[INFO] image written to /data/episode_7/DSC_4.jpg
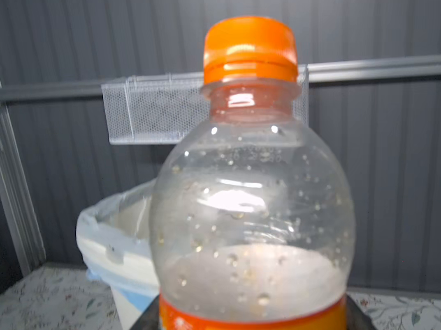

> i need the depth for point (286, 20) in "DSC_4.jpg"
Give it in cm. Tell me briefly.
51.6cm, roughly.
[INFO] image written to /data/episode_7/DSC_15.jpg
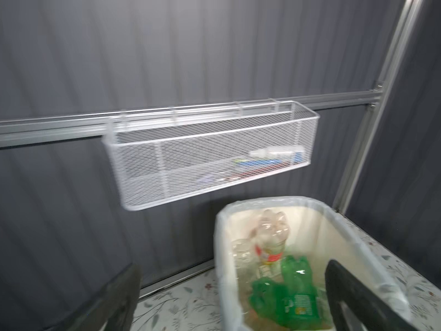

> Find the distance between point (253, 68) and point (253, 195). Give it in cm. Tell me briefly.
Around 34.0cm, point to point.
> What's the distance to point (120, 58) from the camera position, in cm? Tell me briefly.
Around 31.8cm.
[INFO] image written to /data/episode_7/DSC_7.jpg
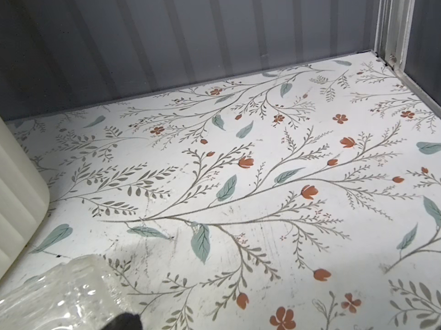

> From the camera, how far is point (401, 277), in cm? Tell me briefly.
19.0cm from the camera.
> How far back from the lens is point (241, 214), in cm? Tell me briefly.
Close to 26.6cm.
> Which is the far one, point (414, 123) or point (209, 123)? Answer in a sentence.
My answer is point (209, 123).
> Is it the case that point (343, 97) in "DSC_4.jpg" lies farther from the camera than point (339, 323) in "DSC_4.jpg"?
yep
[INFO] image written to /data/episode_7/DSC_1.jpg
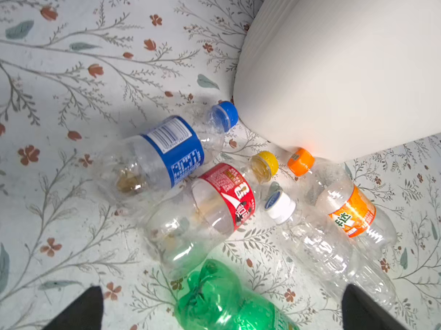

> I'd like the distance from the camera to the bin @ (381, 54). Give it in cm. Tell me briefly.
About 17.3cm from the camera.
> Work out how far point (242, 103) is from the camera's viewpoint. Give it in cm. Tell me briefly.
Looks like 30.0cm.
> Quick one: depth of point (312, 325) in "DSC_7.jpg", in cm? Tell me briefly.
18.9cm, roughly.
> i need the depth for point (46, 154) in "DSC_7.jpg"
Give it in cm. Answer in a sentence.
The depth is 39.9cm.
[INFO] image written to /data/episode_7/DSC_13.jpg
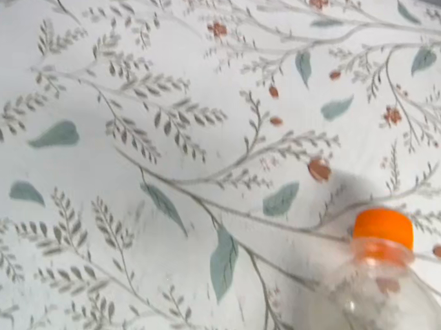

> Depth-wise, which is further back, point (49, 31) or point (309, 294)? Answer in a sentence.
The farther one is point (49, 31).
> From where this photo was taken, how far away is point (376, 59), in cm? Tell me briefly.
Estimated at 33.8cm.
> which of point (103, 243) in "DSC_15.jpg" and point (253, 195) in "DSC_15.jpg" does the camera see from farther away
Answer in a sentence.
It's point (253, 195) in "DSC_15.jpg".
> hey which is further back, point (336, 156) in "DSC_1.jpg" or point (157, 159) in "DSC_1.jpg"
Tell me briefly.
Point (336, 156) in "DSC_1.jpg", I'd say.
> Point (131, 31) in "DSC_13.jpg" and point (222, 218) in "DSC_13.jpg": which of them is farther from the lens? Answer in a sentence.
Point (131, 31) in "DSC_13.jpg" is farther.
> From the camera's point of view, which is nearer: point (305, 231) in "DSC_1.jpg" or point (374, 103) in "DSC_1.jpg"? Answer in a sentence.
Point (374, 103) in "DSC_1.jpg" is closer.
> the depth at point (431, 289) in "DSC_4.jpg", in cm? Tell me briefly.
Around 57.2cm.
